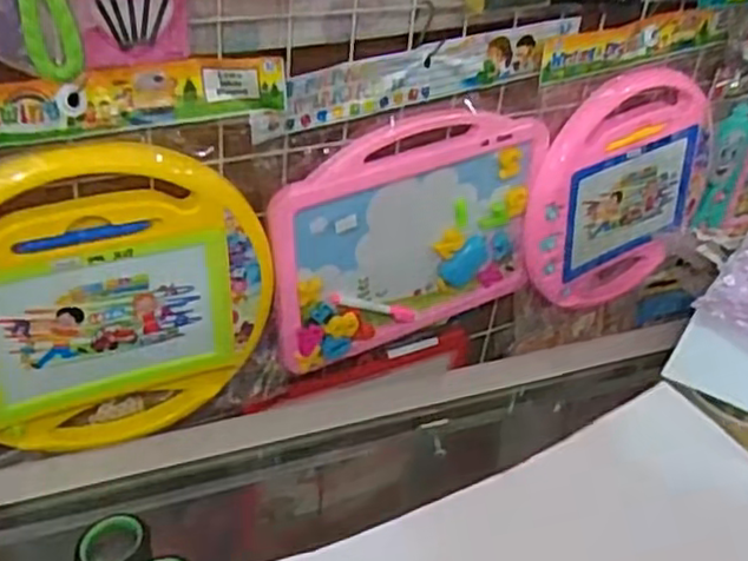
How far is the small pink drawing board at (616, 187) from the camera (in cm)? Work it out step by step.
Endpoints: (683, 71), (549, 302)
True size ≈ 30.2 cm
Size in the image = √((683 − 549)² + (302 − 71)²) = 267 px
Focal length ≈ 800 px
Depth = focal length × true size ÷ size in the image = 800 × 30.2 ÷ 267 = 90.5 cm
